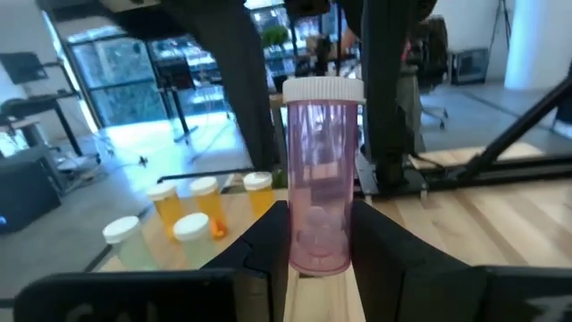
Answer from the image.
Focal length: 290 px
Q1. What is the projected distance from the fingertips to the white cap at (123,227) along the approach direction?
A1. 9.9 cm

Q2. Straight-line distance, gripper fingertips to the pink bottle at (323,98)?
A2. 4.6 cm

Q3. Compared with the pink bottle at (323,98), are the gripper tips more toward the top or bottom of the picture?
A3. bottom

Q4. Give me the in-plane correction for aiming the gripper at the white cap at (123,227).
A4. 14.1 cm left, then 6.9 cm down

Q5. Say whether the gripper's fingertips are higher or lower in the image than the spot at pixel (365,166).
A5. lower

